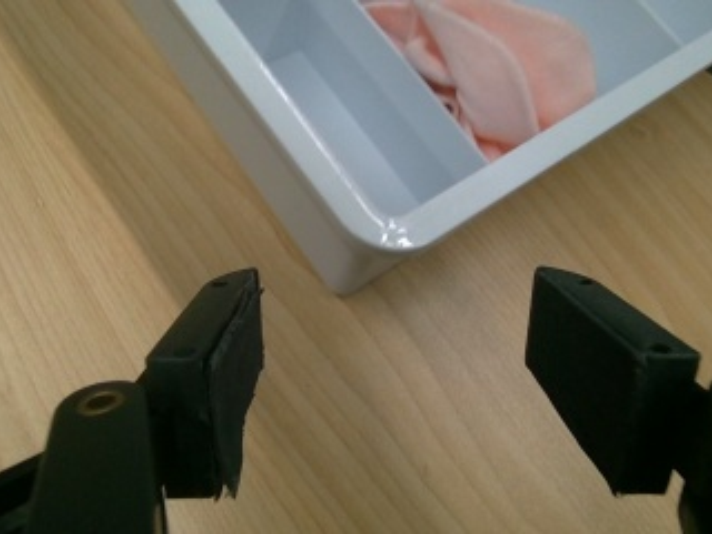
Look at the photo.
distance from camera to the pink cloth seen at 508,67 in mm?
189
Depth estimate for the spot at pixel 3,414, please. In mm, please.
157
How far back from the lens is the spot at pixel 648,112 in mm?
258
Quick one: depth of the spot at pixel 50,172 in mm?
186
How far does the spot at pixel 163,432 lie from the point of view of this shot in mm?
68
